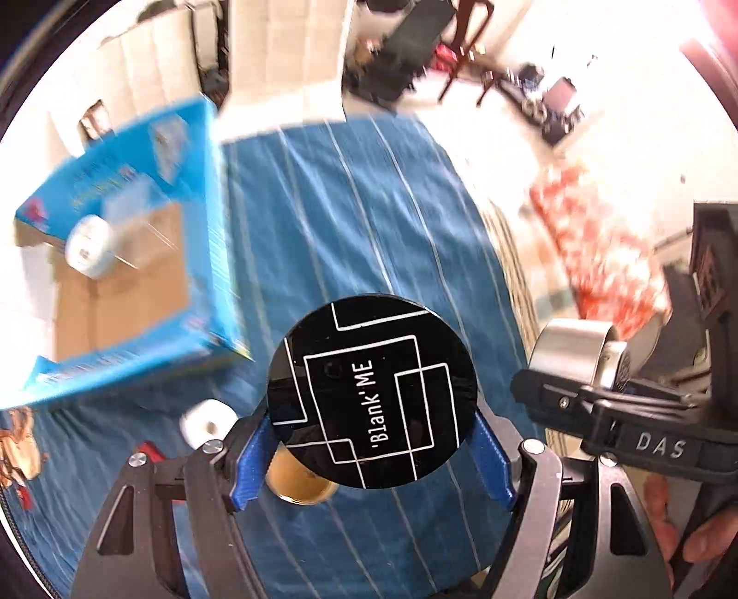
distance from camera to pixel [163, 208]?
A: 405 mm
B: 232 mm
B
In this picture, how far from the camera is pixel [312, 452]?
A: 42 mm
B: 19 mm
C: 91 mm
D: 196 mm
C
Estimate how far from the lens pixel [360, 411] is.
A: 90 mm
B: 46 mm
A
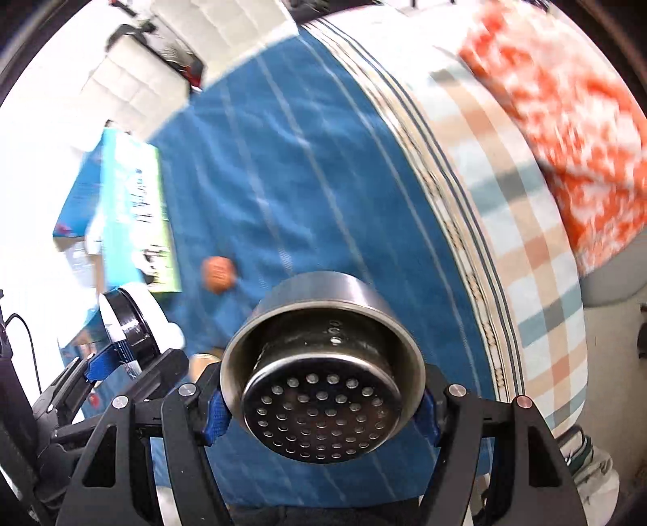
distance from camera to pixel [320, 285]?
A: 84 mm
B: 187 mm
C: 57 mm
D: 126 mm
A
In this picture, how far from the camera is pixel [237, 404]?
A: 39 mm
B: 19 mm
C: 79 mm
C
Estimate how far from the lens pixel [157, 157] is.
A: 118 mm
B: 323 mm
C: 195 mm
D: 71 mm
B
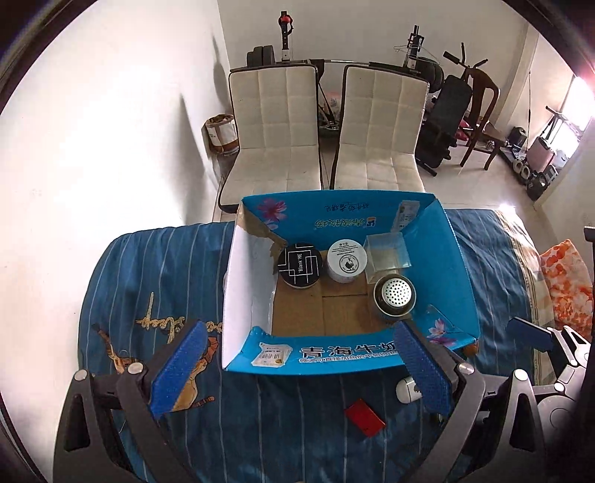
distance from camera to pixel [204, 284]?
A: 760 mm
B: 369 mm
C: 179 mm
B
In this picture, how far from the camera is pixel [317, 119]?
A: 1323 mm
B: 881 mm
C: 1989 mm
B
Estimate how far from the lens pixel [420, 76] is.
A: 1100 mm
B: 1784 mm
C: 419 mm
D: 679 mm
A
